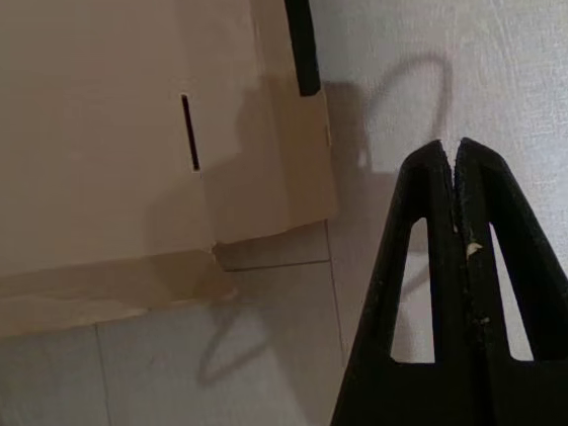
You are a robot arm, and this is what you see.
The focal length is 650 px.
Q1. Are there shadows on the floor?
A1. Yes, there are

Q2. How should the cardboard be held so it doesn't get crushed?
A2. Gently, without squeezing hard

Q3. depth from camera for the surface at (296, 265)
Measure in centimetres. Digits only.
A3. 50

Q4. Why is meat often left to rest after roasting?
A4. So it keeps its juices

Q5. Quick one: depth of the surface at (231, 120)? Measure in centimetres. Digits only.
A5. 37

Q6. If I'm looking through this camera, how far away is the dark tape strip at (295, 0)? Measure in centimetres. Digits only.
A6. 38

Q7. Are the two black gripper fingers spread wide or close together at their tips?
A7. The tips of the fingers are close together.

